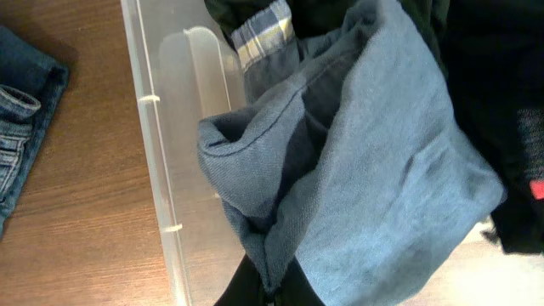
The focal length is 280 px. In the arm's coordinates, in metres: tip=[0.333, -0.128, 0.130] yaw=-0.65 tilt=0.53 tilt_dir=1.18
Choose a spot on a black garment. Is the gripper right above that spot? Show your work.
Black garment: at (494, 39)
Spot straight below the gripper: (295, 203)
Error right in the image: about 0.109 m
Error up in the image: about 0.098 m
Image right, in the arm's axes = (cos(yaw), sin(yaw)) = (cos(-0.65), sin(-0.65)) = (0.796, -0.605)
Image up, in the arm's axes = (-sin(yaw), cos(yaw)) = (0.605, 0.796)
Move = error right * image right + error up * image up = 0.109 * (0.796, -0.605) + 0.098 * (0.605, 0.796) = (0.146, 0.012) m
New position = tip + move = (0.333, -0.128) + (0.146, 0.012) = (0.479, -0.116) m
Distance to move = sqrt(0.146^2 + 0.012^2) = 0.146 m
Lined up (within 0.02 m)? 0.146 >= 0.02, so no
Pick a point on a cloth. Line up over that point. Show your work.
Cloth: at (32, 73)
Spot straight below the gripper: (295, 203)
Error right in the image: about -0.236 m
Error up in the image: about 0.111 m
Image right, in the arm's axes = (cos(yaw), sin(yaw)) = (cos(-0.65), sin(-0.65)) = (0.796, -0.605)
Image up, in the arm's axes = (-sin(yaw), cos(yaw)) = (0.605, 0.796)
Move = error right * image right + error up * image up = -0.236 * (0.796, -0.605) + 0.111 * (0.605, 0.796) = (-0.121, 0.231) m
New position = tip + move = (0.333, -0.128) + (-0.121, 0.231) = (0.212, 0.103) m
Distance to move = sqrt((-0.121)^2 + 0.231^2) = 0.261 m
Lined up before moving (within 0.02 m)? 0.261 >= 0.02, so no
